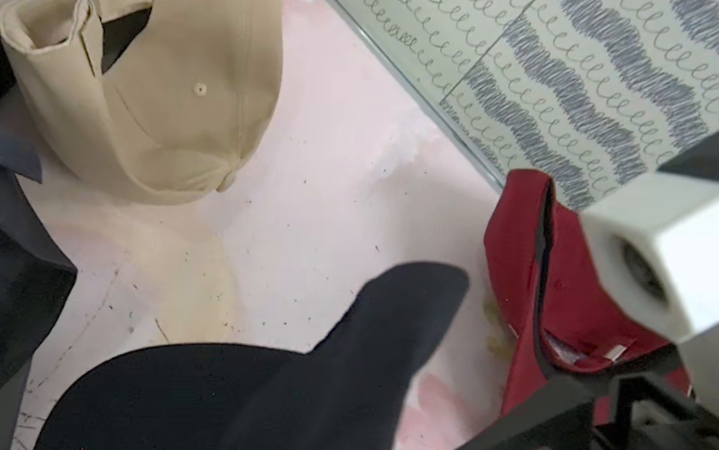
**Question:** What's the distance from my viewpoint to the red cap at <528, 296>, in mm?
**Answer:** I'd say 403 mm.

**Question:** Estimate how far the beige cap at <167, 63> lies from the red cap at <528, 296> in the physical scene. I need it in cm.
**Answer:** 28 cm or so.

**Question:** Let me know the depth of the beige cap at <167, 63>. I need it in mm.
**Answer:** About 385 mm from the camera.

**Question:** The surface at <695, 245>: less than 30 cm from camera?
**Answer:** Yes

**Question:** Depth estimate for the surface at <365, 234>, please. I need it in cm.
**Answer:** 46 cm, roughly.

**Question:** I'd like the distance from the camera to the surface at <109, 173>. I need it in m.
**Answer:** It's roughly 0.28 m from the lens.

